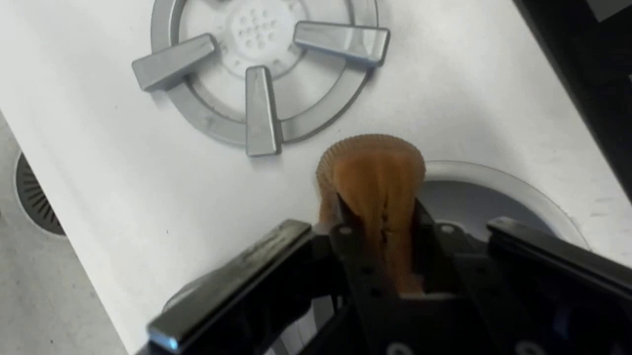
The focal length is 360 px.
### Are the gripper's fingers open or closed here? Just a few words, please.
Closed around a brown object

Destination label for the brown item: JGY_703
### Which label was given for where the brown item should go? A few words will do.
JGY_703

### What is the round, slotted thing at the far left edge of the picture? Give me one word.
Drain

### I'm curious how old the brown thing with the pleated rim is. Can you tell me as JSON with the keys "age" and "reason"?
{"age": null, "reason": "The photo doesn't show how old the brown object is."}

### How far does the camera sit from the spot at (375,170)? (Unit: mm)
about 148 millimetres

